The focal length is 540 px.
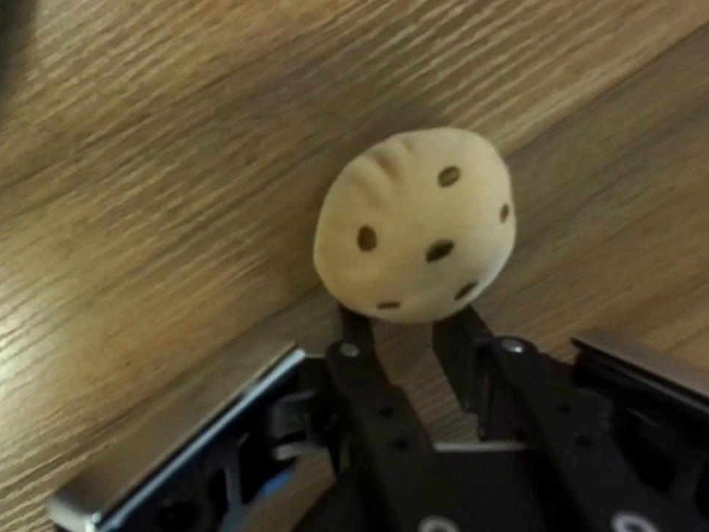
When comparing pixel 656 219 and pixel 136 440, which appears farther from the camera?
pixel 656 219

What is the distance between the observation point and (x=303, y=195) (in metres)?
0.16

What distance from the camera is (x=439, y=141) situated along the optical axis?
12.9cm

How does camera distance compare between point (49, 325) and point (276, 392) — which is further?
point (49, 325)

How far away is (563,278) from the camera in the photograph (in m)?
0.19

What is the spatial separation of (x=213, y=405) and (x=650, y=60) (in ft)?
0.49

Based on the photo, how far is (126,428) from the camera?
0.586 feet

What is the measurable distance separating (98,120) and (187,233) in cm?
3.8

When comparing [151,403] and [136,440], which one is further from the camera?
[151,403]

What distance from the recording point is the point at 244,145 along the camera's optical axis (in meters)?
0.15

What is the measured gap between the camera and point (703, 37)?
0.16 metres

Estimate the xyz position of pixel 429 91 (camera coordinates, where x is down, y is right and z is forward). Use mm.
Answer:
(-48, 20, 151)

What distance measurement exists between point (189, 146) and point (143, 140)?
1.2 centimetres

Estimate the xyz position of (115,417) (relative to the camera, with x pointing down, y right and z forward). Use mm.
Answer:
(51, -81, 178)

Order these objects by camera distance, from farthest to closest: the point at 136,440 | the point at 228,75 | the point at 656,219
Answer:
1. the point at 656,219
2. the point at 228,75
3. the point at 136,440

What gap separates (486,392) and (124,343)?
4.34 inches

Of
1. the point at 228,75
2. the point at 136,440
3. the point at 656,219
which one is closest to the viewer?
the point at 136,440

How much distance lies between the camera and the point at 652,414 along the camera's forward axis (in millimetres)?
118

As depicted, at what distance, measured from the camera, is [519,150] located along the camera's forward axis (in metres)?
0.16

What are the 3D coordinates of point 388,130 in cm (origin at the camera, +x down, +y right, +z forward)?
(-3.8, 0.9, 15.3)

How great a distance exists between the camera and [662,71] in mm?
162

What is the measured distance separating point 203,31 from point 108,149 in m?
0.04

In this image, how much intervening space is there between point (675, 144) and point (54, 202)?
0.604 ft
